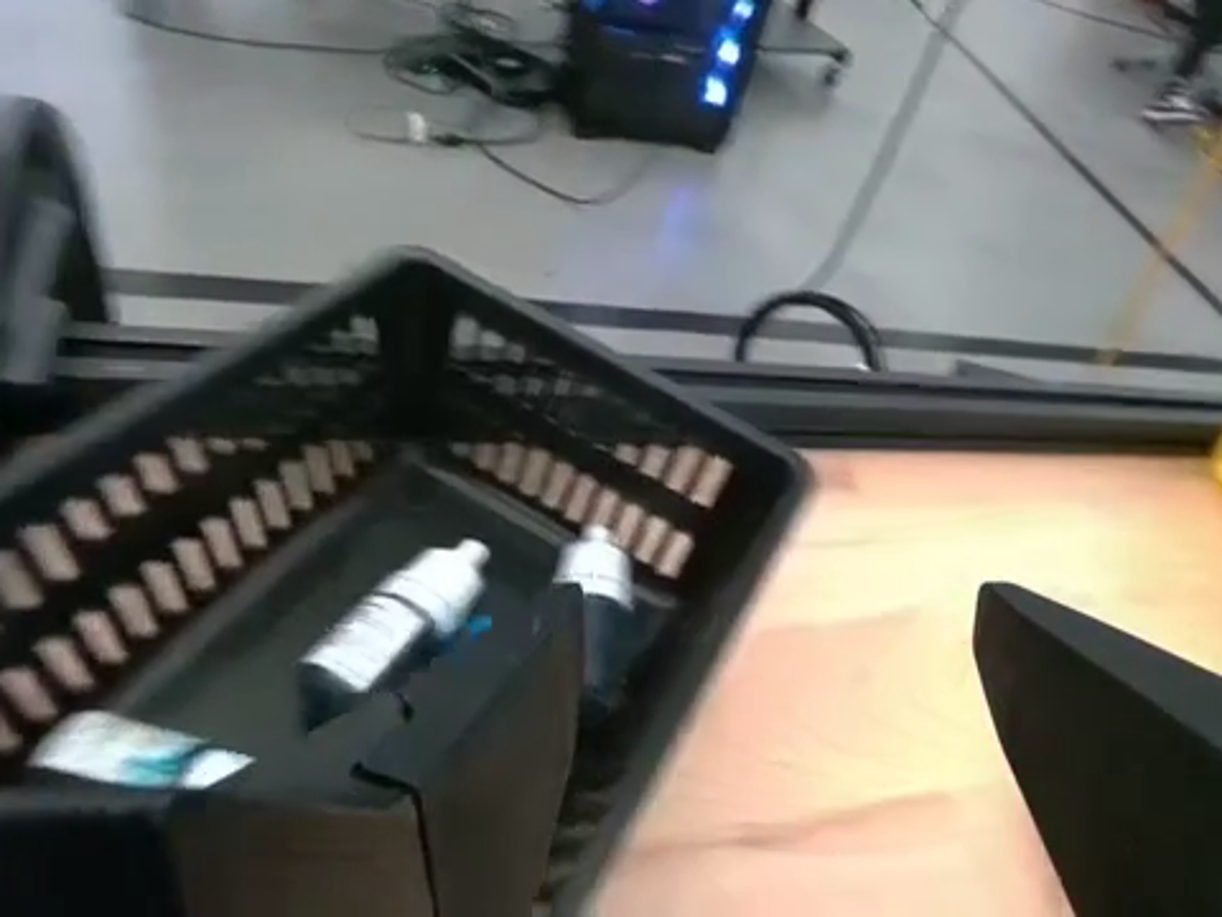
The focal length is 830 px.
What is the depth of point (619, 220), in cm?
192.3
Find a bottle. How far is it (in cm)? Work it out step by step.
Location: (416, 610)
Edge pixels: (300, 692), (488, 556)
Size in pixels = √((488 - 300)² + (692 - 556)²) = 232 px
Real size ≈ 5.2 cm
Depth = focal length · real size / size in pixels = 830 · 5.2 / 232 = 18.6 cm
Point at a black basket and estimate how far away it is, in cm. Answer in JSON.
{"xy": [126, 584], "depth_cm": 15.2}
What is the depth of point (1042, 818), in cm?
9.0
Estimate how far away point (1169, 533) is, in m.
0.292
